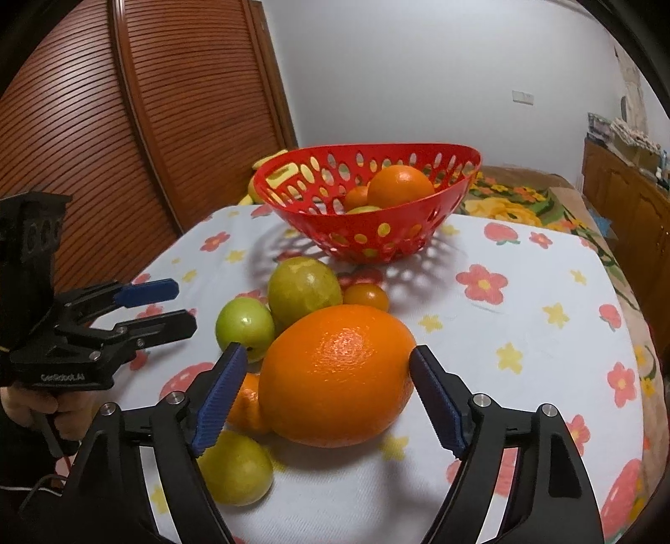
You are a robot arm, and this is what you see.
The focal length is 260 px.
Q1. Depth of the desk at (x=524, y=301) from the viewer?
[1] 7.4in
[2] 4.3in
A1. [1]

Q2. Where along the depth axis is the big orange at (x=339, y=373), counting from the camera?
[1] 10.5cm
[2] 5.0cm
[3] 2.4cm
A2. [1]

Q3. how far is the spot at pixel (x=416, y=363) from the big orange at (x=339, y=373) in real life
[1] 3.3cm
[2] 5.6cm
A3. [1]

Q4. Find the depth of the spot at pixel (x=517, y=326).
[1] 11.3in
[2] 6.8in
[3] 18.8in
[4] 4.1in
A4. [2]

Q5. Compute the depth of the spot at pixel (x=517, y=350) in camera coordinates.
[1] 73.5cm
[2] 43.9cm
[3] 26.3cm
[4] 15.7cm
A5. [4]

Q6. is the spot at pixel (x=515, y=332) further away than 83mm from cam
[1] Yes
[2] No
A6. [1]

